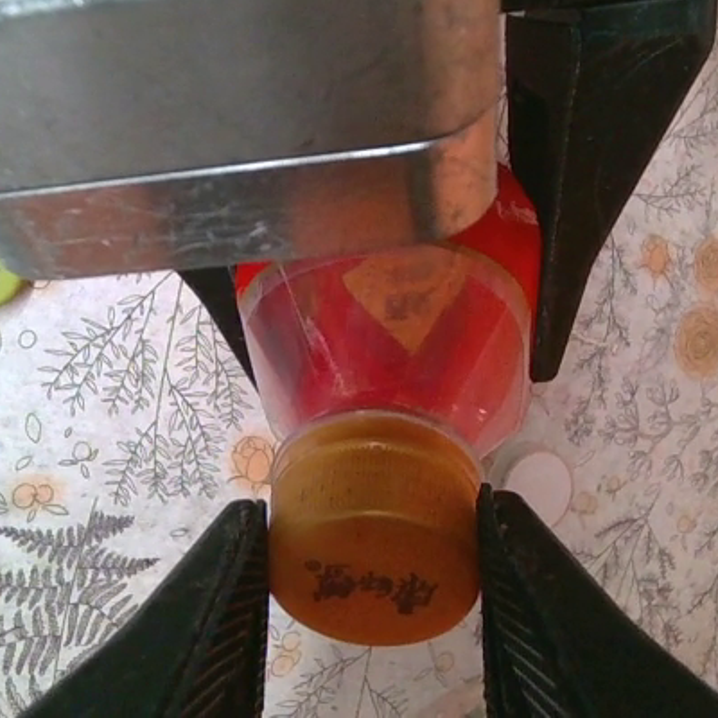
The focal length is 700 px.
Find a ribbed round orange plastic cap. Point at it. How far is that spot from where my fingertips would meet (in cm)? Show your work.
Where the fingertips would meet: at (367, 527), depth ≈ 9.6 cm
Ribbed round orange plastic cap: at (372, 492), depth ≈ 8.9 cm
Forward = object depth − fingertip depth = 8.9 − 9.6 = -0.7 cm
Right of the fingertips ≈ 0.1 cm
Down from the fingertips ≈ -0.7 cm
Straight-line distance = √(forward² + right² + down²) = √((-0.7)² + 0.1² + (-0.7)²) = 1.0 cm
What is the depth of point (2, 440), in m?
0.244
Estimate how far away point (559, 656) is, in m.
0.061
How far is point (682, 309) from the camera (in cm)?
35.8
